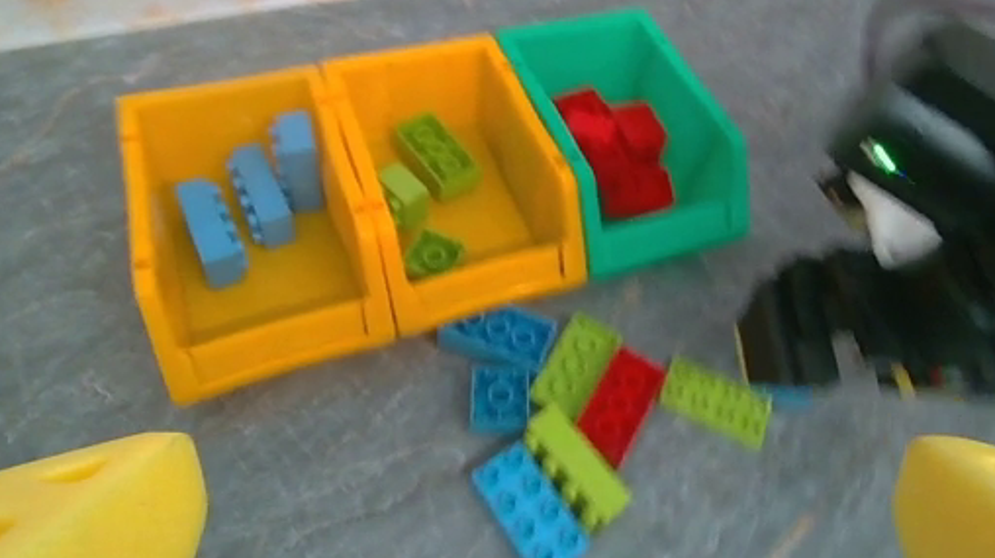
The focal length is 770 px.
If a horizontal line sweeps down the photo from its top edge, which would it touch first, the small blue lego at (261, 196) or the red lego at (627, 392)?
The small blue lego
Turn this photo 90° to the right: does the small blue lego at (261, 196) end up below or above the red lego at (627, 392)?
Above
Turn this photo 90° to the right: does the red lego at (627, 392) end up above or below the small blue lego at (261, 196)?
Below
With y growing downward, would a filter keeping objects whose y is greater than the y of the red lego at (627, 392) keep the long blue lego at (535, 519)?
Yes
